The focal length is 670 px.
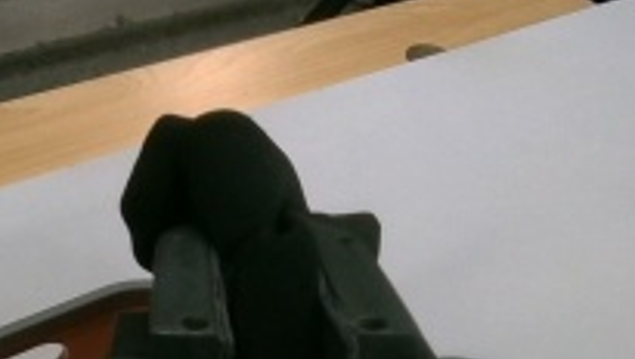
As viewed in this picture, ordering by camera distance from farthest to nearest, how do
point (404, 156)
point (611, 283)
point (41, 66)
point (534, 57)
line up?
point (41, 66)
point (534, 57)
point (404, 156)
point (611, 283)

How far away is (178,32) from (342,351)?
64.12 inches

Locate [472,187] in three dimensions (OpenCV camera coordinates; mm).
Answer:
(100, 6, 477)

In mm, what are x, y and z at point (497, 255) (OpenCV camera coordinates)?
(107, 47, 436)

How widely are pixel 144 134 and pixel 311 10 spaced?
142.6 cm

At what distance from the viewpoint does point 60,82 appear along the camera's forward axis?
1398mm

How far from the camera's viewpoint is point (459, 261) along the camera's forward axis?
0.42 metres

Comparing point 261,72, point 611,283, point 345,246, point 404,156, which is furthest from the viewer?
point 261,72

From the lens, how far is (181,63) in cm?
53.1

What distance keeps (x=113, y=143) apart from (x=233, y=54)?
150 mm

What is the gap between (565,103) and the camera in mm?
579

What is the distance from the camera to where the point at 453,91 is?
555 millimetres

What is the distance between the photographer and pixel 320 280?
3.68 inches

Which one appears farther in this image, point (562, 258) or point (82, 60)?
point (82, 60)

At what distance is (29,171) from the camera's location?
16.19 inches

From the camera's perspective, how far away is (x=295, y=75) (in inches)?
21.95

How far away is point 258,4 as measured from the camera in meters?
1.78

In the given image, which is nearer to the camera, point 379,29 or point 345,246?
point 345,246

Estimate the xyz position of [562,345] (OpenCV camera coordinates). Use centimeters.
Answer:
(13.3, 9.3, 39.8)

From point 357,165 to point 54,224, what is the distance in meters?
0.20

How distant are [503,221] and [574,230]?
0.05 meters

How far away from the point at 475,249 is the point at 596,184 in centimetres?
12.9

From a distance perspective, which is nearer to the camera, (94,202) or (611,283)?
(94,202)
